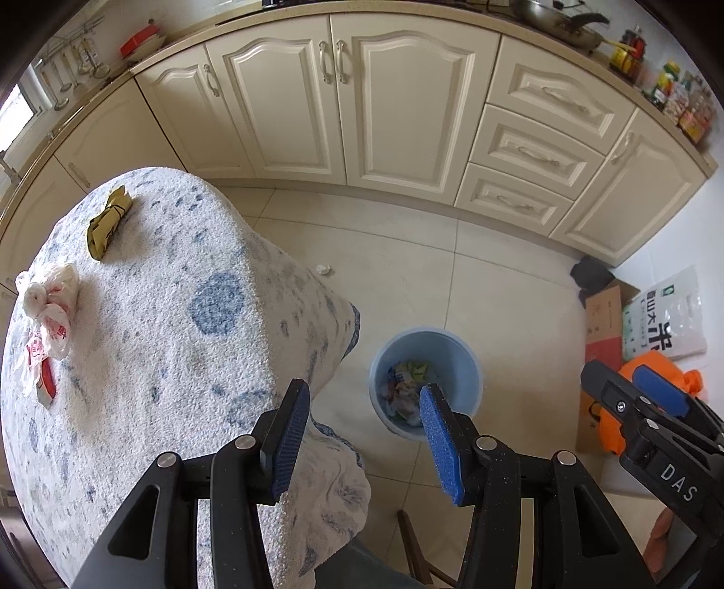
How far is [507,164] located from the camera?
672 mm

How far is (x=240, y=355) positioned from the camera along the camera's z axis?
5.31 inches

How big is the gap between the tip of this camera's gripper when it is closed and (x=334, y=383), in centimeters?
70.7

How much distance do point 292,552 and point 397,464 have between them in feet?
2.32

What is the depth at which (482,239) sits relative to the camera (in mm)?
972

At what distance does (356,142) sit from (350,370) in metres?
0.72

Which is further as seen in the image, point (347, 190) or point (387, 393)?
point (347, 190)

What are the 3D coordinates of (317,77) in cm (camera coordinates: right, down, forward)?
(-12.2, -65.8, 55.6)

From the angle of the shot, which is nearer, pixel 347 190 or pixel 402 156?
pixel 402 156

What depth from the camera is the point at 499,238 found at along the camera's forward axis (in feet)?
3.20

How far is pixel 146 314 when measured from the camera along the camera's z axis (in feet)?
0.48

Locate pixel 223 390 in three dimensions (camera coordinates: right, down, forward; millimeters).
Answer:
(-71, 38, 129)

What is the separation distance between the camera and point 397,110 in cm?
62.3

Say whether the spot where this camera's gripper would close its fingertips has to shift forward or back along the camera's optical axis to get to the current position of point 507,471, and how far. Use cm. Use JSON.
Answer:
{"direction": "back", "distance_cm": 7.0}

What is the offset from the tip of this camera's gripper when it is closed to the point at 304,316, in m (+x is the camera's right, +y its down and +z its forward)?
(-0.042, -0.035, 0.074)

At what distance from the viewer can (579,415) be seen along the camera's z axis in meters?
0.73

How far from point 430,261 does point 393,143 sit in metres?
0.42

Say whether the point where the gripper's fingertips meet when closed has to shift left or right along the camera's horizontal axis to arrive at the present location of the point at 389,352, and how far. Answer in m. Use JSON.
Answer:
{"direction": "right", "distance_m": 0.062}

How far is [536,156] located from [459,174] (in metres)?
0.27

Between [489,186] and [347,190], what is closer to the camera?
[489,186]

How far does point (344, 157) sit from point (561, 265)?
94.7 cm

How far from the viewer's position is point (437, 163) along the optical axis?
2.527ft

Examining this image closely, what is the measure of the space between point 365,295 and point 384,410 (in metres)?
0.38

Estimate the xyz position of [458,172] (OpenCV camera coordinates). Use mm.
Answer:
(308, -460, 775)

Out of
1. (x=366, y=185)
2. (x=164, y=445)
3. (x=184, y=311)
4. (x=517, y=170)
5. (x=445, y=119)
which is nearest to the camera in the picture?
(x=164, y=445)

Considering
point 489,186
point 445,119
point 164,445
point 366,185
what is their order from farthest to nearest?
point 366,185 → point 489,186 → point 445,119 → point 164,445

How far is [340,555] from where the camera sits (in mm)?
292
